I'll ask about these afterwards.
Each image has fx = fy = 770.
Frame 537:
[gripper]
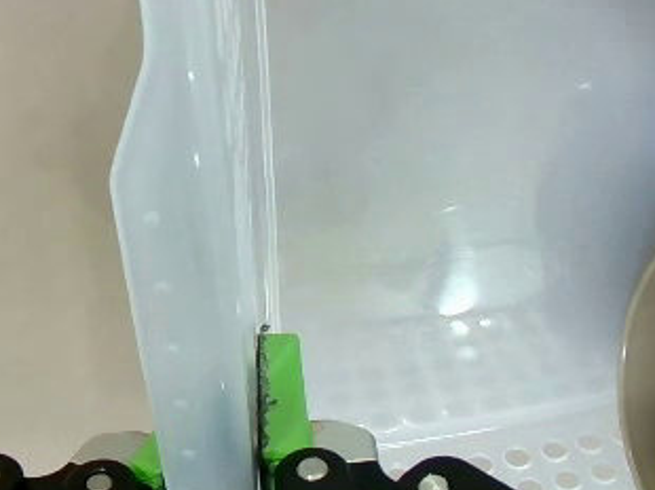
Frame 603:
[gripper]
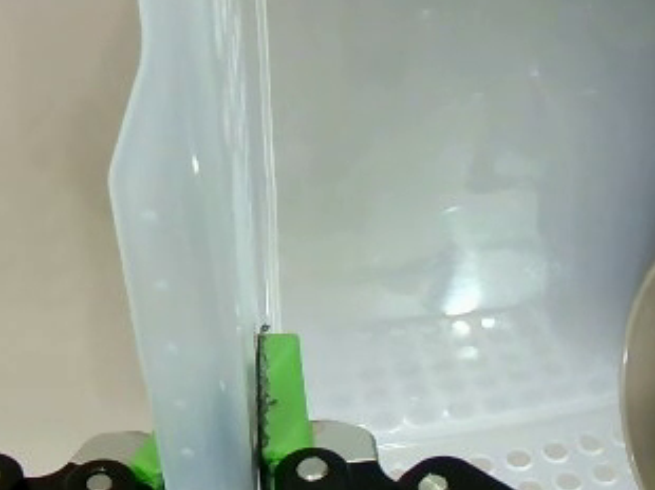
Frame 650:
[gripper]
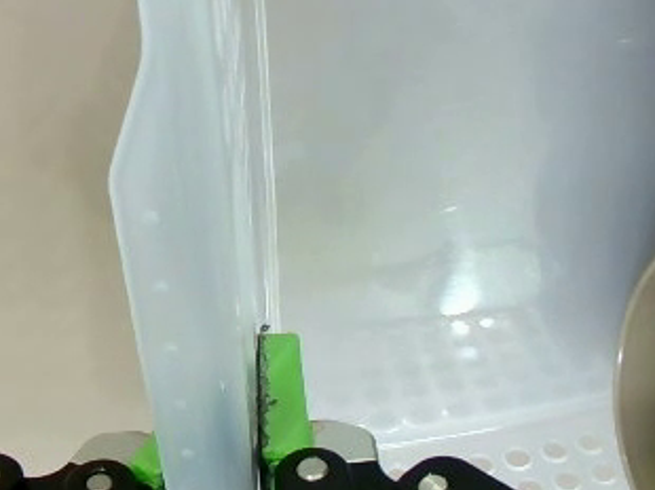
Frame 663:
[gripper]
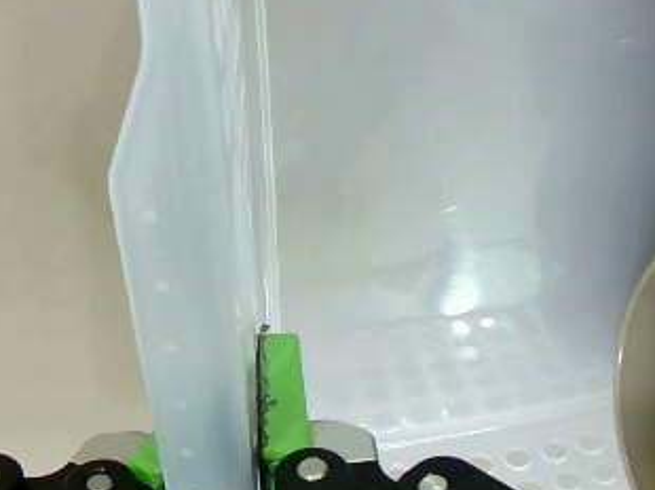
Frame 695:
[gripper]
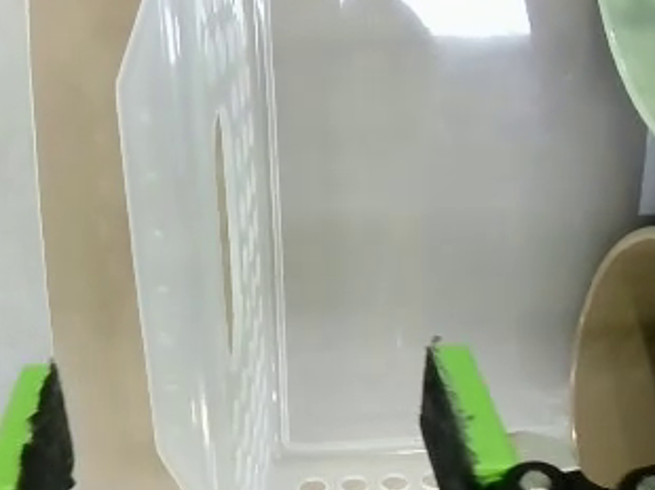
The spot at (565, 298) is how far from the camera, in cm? 21.6 cm
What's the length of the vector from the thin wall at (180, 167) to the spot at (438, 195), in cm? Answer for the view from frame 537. 12.4 cm
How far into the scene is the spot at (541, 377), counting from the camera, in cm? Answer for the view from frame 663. 24.1 cm
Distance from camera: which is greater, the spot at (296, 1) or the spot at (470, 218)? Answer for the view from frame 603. The spot at (470, 218)
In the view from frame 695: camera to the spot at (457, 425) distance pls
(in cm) 12.6 cm
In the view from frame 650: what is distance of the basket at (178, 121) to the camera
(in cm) 9.1 cm
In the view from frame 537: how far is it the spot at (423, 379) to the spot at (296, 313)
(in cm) 5.0 cm
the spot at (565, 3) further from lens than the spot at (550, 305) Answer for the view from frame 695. No
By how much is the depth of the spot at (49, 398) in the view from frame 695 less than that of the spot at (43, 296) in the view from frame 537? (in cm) 8.8 cm
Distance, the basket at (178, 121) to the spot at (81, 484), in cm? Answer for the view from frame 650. 5.5 cm
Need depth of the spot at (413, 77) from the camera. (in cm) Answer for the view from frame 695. 18.9 cm
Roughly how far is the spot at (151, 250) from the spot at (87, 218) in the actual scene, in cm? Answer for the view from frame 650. 12.1 cm
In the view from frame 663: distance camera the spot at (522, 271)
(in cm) 21.9 cm
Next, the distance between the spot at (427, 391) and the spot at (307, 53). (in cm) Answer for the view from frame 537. 12.3 cm
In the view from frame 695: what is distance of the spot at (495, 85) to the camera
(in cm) 19.1 cm
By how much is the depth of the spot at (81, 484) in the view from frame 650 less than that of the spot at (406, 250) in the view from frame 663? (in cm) 10.6 cm
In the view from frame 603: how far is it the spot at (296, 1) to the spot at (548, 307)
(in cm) 12.0 cm
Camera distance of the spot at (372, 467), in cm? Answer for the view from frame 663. 11.2 cm
